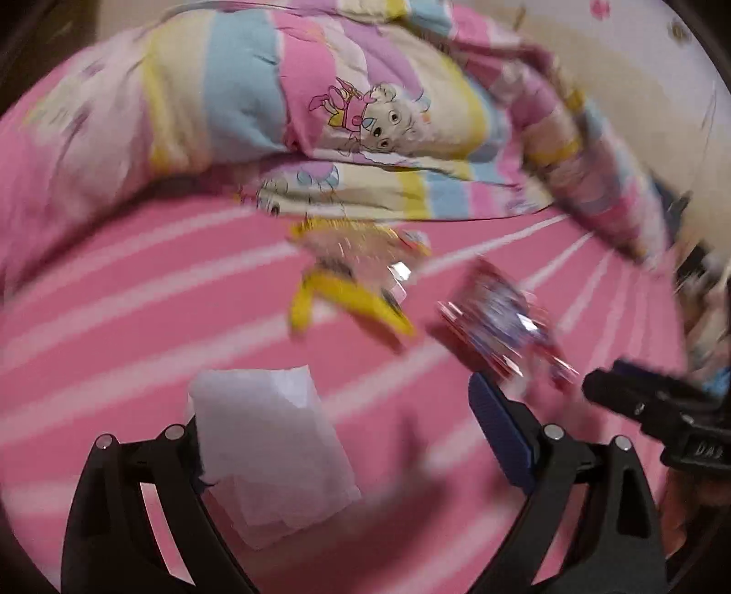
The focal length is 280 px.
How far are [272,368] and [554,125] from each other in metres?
0.50

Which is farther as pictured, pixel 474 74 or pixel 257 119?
pixel 474 74

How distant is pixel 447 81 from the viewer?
271 millimetres

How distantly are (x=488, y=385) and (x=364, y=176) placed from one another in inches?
9.25

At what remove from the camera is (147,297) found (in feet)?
0.55

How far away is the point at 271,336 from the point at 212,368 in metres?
0.05

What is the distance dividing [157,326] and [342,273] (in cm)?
13.8

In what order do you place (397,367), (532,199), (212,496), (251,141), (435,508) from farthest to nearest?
(532,199) → (251,141) → (397,367) → (435,508) → (212,496)

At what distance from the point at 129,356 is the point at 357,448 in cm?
16.4

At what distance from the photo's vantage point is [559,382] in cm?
16.5

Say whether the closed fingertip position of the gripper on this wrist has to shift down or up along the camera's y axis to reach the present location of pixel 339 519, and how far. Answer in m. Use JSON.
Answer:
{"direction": "down", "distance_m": 0.091}

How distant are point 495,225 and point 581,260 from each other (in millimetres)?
202

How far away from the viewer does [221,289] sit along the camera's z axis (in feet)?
0.63

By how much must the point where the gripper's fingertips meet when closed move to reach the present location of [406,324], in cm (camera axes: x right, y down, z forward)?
(2.9, -1.7, 5.6)

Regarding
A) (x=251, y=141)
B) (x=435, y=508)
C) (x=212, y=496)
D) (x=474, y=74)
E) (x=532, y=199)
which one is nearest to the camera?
(x=212, y=496)

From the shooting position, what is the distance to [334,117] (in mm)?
226

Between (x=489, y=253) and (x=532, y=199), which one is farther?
(x=532, y=199)

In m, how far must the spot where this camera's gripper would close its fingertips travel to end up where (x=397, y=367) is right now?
0.07

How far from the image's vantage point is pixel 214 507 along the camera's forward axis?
0.11m

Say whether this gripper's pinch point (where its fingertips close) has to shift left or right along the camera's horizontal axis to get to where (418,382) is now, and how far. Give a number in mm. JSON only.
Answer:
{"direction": "right", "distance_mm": 39}

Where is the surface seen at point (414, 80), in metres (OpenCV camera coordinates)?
(0.059, -0.251, 0.249)

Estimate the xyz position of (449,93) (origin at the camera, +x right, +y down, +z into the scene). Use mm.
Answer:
(107, -252, 269)

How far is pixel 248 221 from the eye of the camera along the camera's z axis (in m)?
0.24

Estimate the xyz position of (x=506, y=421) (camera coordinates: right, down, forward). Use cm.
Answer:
(4.9, 4.2, 8.0)

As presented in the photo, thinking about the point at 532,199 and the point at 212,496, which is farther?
the point at 532,199

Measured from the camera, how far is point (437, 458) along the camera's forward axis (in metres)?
0.16

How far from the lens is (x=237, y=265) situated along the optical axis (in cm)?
20.8
